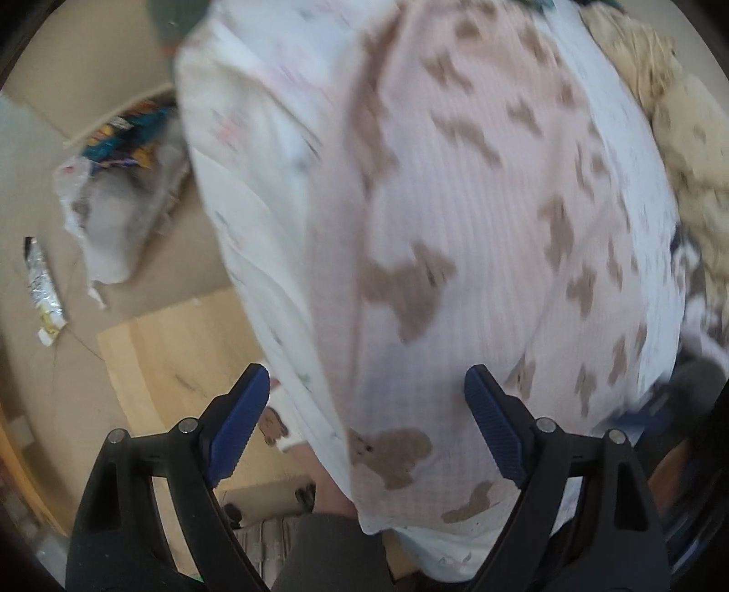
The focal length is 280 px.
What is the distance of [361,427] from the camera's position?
11.6 centimetres

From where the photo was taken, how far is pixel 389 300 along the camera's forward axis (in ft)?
0.371

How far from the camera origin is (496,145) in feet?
0.499

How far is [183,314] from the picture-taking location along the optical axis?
0.410 meters

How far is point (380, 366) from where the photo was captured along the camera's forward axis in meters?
0.115

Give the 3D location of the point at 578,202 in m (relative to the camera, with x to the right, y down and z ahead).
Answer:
(0.171, -0.073, 0.169)

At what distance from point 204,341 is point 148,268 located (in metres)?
0.227

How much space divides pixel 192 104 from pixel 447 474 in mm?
287

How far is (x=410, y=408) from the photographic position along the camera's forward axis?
0.118m

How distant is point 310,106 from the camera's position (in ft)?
0.335

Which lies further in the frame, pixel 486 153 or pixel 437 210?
pixel 486 153

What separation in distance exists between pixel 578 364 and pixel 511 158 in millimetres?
167

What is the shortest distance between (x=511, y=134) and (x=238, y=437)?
0.233 m

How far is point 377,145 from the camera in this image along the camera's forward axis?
0.391ft

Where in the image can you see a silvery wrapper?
(43, 292)

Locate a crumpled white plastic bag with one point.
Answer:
(114, 210)

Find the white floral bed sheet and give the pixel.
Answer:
(255,219)

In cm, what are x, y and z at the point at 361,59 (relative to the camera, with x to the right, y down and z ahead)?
(-0.2, -13.0, 11.6)

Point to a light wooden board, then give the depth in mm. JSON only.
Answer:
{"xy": [182, 355], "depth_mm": 401}

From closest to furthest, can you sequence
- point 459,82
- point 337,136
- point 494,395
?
1. point 494,395
2. point 337,136
3. point 459,82

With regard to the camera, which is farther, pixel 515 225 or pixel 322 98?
pixel 515 225
